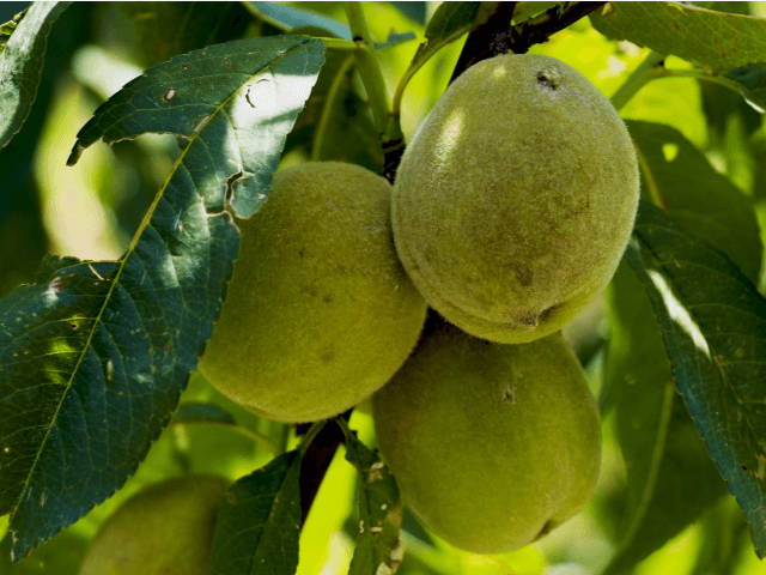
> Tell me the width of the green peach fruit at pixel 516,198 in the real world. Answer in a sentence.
It's about 0.042m across.
